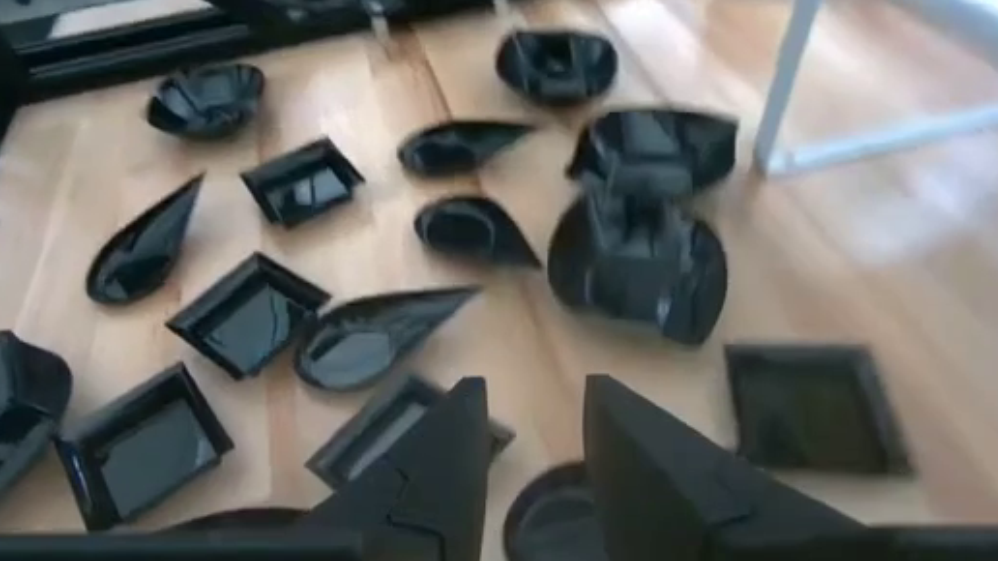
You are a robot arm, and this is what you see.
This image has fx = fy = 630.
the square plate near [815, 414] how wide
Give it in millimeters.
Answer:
62
